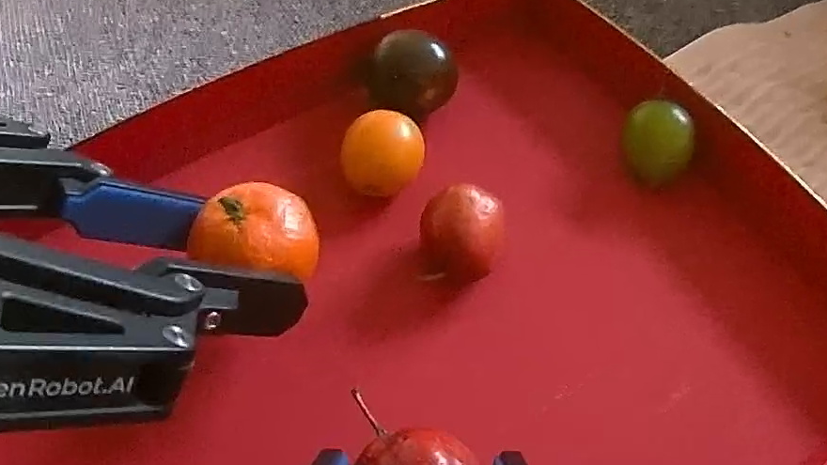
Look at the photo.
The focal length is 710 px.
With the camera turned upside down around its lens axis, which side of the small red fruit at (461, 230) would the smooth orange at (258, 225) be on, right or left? right
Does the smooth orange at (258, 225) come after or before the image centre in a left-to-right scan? before
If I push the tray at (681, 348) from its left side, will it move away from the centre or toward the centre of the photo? away from the centre
